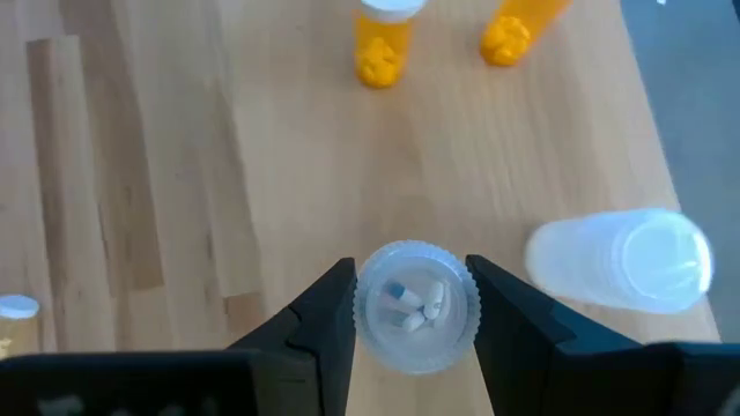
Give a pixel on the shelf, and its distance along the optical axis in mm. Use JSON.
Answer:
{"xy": [162, 173], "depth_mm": 314}

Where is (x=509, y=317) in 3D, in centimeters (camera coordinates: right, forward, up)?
(2.6, 7.4, -2.2)

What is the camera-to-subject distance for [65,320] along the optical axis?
0.296 m

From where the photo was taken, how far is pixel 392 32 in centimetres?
13.6

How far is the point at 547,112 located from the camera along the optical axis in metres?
0.182

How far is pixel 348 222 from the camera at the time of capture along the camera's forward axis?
0.169 metres

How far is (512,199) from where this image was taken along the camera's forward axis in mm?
176

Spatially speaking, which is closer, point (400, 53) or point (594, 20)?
point (400, 53)

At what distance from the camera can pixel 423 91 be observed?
180mm

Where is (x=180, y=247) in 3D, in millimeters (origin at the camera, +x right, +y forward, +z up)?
(-163, 308, -33)

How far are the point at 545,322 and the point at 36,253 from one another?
38.7 cm

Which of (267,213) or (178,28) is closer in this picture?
(267,213)

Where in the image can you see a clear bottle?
(415, 306)

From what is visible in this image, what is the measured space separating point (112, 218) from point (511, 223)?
0.312 m

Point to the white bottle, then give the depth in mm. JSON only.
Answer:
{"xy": [618, 260], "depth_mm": 109}

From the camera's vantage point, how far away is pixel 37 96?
1.034 feet

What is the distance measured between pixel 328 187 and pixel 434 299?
9.0 centimetres

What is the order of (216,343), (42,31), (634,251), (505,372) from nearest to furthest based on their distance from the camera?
(505,372), (634,251), (216,343), (42,31)

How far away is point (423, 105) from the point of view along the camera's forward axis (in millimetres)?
180

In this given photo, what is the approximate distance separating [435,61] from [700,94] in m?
1.576
